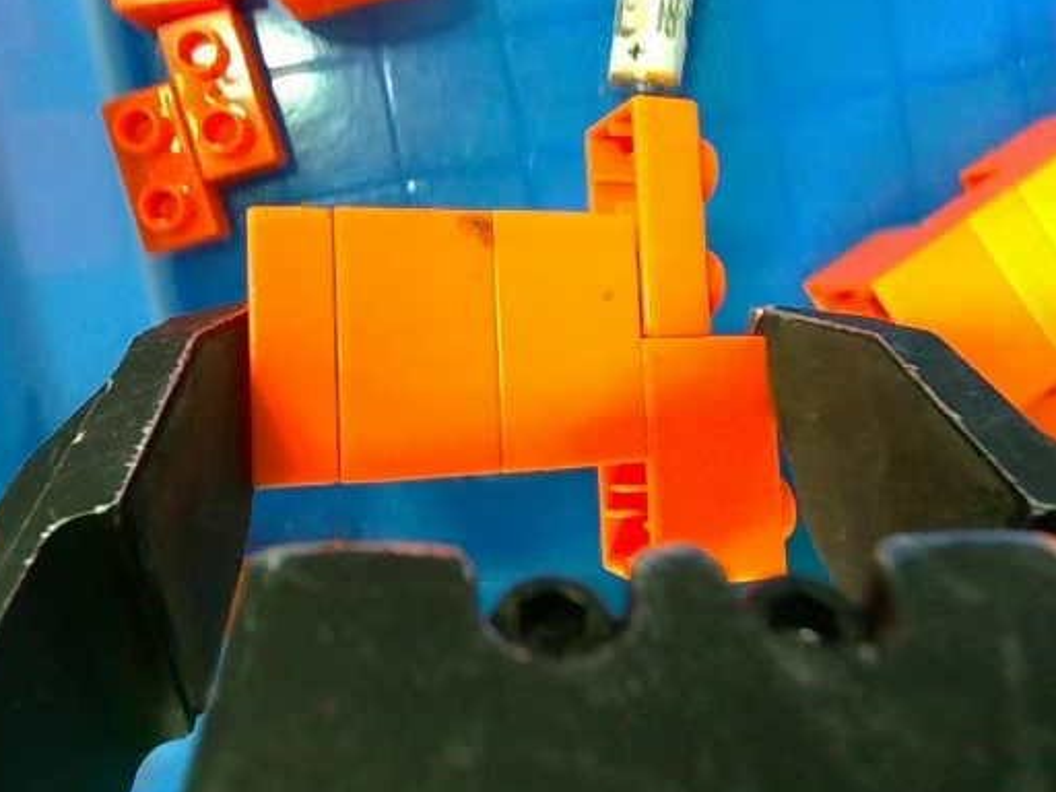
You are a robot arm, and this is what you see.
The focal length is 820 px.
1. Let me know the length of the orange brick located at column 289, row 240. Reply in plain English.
Estimated 3.1cm.
